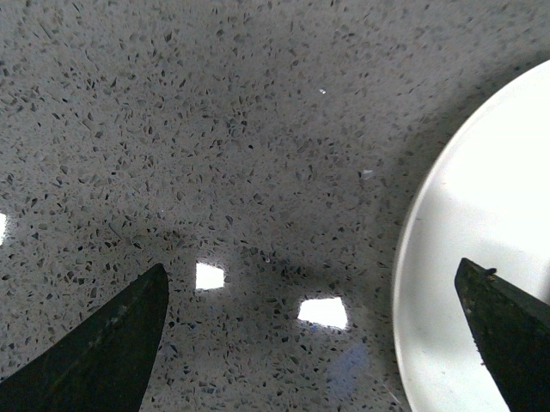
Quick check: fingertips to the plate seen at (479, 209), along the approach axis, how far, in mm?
34

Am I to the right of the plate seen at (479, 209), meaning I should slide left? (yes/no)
no

